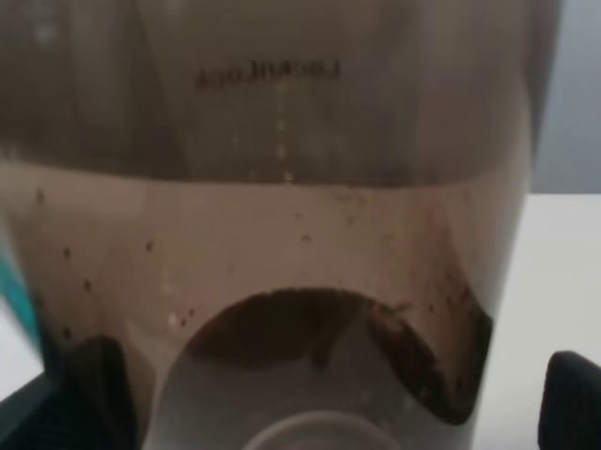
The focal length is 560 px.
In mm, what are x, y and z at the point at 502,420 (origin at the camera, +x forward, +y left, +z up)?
(195, -70, -66)

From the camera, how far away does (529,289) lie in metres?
0.238

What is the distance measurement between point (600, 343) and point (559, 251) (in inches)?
1.94

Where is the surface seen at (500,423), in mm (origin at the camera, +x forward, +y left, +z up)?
(195, -69, -66)

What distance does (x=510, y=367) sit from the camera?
0.211m

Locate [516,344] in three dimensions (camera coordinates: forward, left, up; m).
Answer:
(0.218, -0.083, -0.044)

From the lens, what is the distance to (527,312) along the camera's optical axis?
9.01 inches

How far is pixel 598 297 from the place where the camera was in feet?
0.755

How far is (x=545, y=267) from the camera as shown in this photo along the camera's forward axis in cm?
24.5

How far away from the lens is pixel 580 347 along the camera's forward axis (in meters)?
0.214

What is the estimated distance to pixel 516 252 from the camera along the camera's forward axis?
0.832ft

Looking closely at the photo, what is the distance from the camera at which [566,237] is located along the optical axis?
10.13 inches

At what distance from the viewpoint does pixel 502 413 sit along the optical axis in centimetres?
19.7
